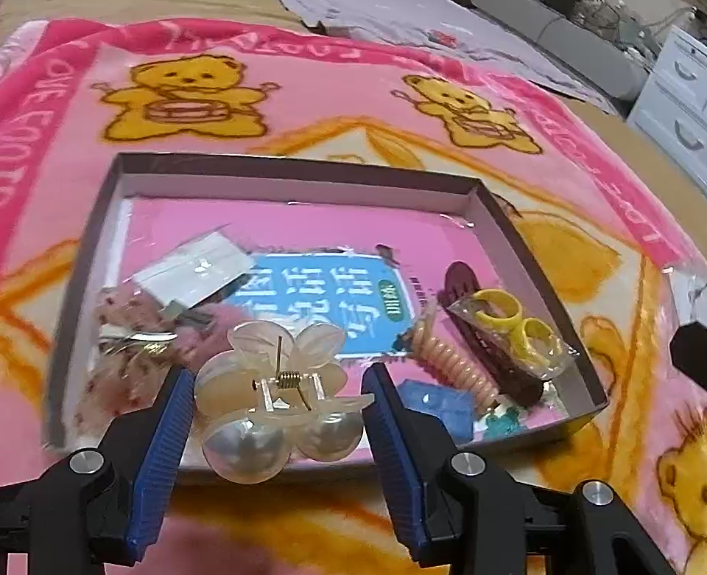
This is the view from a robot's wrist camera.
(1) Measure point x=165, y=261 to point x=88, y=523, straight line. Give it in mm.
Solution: 207 millimetres
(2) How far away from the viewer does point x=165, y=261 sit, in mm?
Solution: 247 millimetres
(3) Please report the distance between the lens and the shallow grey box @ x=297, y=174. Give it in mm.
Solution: 340 millimetres
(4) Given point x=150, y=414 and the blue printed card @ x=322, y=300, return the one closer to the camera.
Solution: point x=150, y=414
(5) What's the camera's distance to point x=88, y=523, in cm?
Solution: 5.9 centimetres
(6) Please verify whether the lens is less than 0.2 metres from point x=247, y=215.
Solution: no
